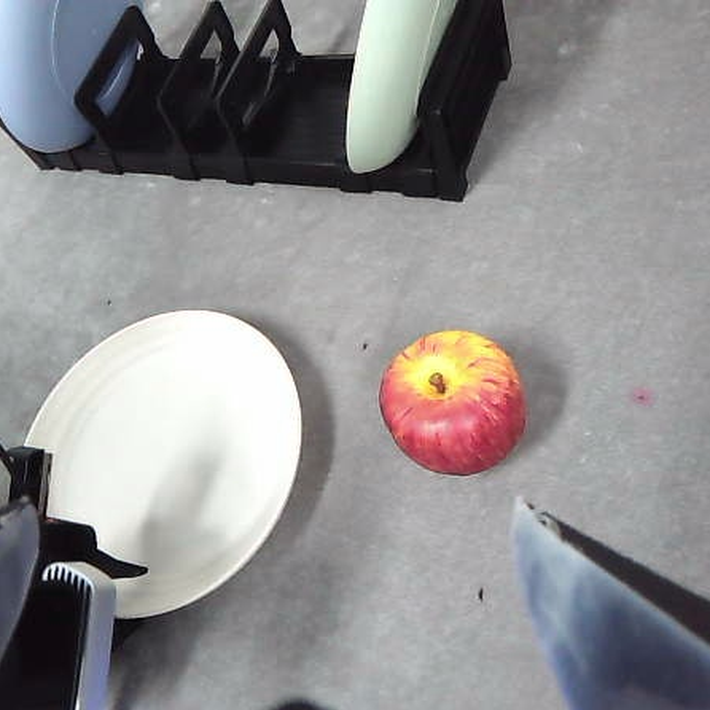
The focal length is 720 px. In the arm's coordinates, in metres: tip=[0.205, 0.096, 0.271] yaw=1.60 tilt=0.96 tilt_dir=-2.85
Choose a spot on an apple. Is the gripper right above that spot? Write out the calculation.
Apple: at (452, 397)
Where the gripper would land: (472, 702)
Offset right in the picture ≈ 0.016 m (measured in the arm's xy plane; from this camera angle, the point appears left of the landing spot)
Offset up in the picture ≈ 0.128 m
Picture right, in the arm's axes = (cos(yaw), sin(yaw)) = (cos(1.60), sin(1.60)) = (-0.029, 1.000)
Picture up, in the arm's axes = (-sin(yaw), cos(yaw)) = (-1.000, -0.029)
Move = offset right × picture right + offset up × picture up = 0.016 × (-0.029, 1.000) + 0.128 × (-1.000, -0.029) = (-0.128, 0.012) m
Target = tip + move = (0.205, 0.096) + (-0.128, 0.012) = (0.077, 0.108) m
Length of the move = √((-0.128)² + 0.012²) = 0.129 m
Lined up (within 0.02 m)? 0.129 ≥ 0.02, so no
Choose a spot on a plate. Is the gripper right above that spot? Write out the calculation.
Plate: at (172, 429)
Where the gripper would land: (472, 702)
Offset right in the picture ≈ -0.175 m
Offset up in the picture ≈ 0.171 m
Picture right, in the arm's axes = (cos(yaw), sin(yaw)) = (cos(1.60), sin(1.60)) = (-0.029, 1.000)
Picture up, in the arm's axes = (-sin(yaw), cos(yaw)) = (-1.000, -0.029)
Move = offset right × picture right + offset up × picture up = -0.175 × (-0.029, 1.000) + 0.171 × (-1.000, -0.029) = (-0.166, -0.180) m
Target = tip + move = (0.205, 0.096) + (-0.166, -0.180) = (0.039, -0.084) m
Length of the move = √((-0.166)² + (-0.180)²) = 0.245 m
Lined up (within 0.02 m)? 0.245 ≥ 0.02, so no
